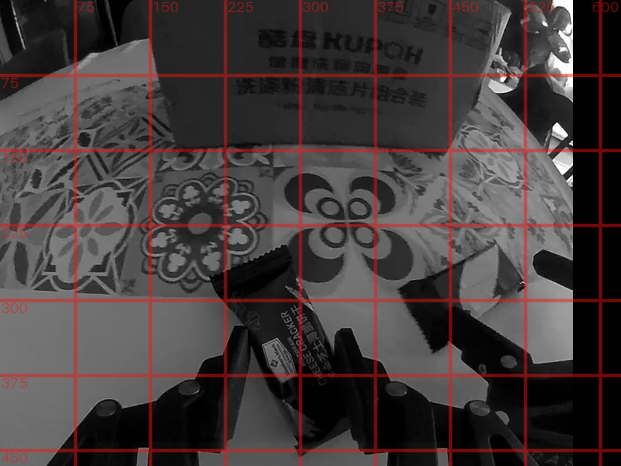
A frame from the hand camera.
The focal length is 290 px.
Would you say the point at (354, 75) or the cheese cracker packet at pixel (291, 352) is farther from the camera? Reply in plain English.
The point at (354, 75).
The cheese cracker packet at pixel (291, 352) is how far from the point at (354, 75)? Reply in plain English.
They're about 16.6 centimetres apart.
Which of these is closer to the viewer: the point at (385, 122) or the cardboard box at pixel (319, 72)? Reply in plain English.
The cardboard box at pixel (319, 72) is closer.
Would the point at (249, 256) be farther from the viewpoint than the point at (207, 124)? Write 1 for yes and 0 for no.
0
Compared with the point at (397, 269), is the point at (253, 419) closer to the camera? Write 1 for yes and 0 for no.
1
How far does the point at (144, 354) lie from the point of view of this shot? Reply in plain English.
I'd estimate 12.4 centimetres.
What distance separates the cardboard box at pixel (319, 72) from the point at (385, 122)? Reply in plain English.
Looks like 6.6 centimetres.
